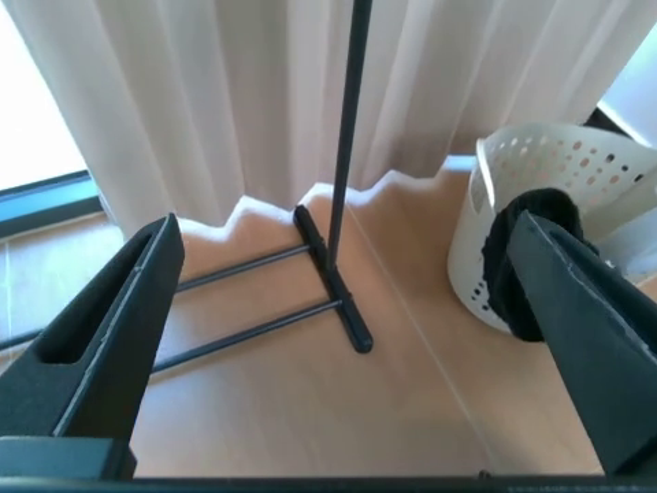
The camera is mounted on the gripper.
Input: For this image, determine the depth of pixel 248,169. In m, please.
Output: 1.048 meters
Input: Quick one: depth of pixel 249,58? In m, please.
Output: 0.815 meters
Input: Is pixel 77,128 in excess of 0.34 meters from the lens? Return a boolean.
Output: true
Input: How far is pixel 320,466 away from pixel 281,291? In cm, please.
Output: 38.4 centimeters
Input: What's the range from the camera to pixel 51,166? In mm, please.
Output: 1069 millimeters
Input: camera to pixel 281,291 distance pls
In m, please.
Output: 1.044 meters
